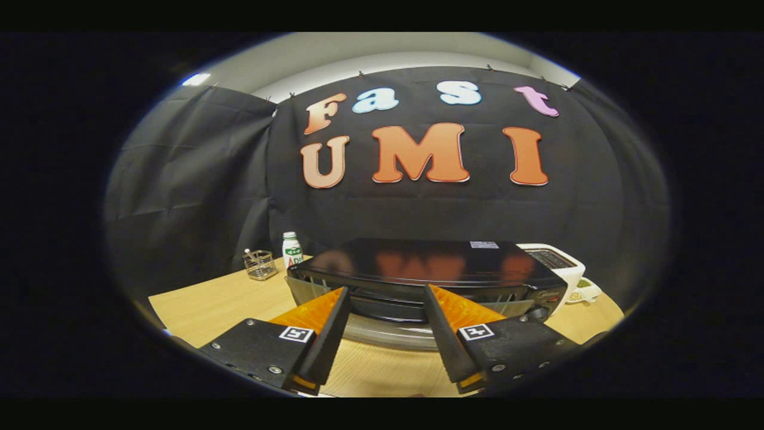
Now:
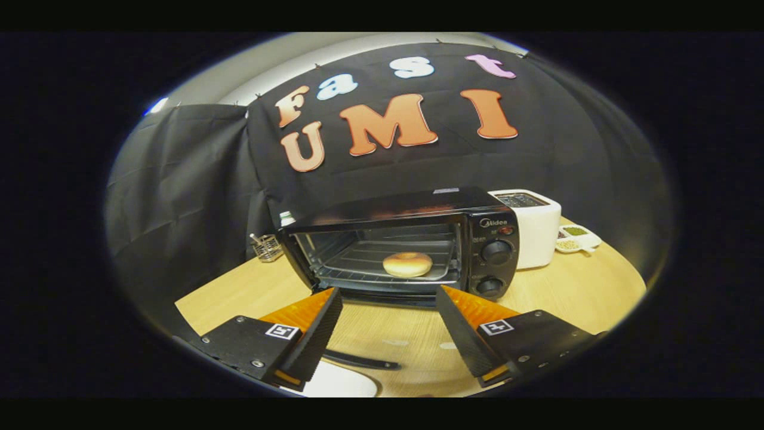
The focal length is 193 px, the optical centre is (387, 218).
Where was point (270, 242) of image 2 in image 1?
[264, 260]
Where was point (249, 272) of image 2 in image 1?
[236, 286]
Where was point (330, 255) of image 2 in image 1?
hidden
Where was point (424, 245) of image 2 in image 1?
hidden
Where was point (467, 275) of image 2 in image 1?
hidden
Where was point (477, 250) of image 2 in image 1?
hidden
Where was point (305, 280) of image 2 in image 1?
hidden
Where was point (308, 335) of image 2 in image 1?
on the gripper
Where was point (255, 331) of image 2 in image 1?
on the gripper
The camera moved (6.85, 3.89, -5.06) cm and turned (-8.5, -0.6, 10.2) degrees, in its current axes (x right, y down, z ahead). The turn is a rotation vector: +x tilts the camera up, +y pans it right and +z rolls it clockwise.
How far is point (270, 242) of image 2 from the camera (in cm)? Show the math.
In image 1: (264, 260)
Lens distortion: too large to triangulate
Depth by eye ~ 69.3 cm
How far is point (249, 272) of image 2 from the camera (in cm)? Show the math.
In image 1: (236, 286)
Lens distortion: too large to triangulate
Depth by eye ~ 57.4 cm
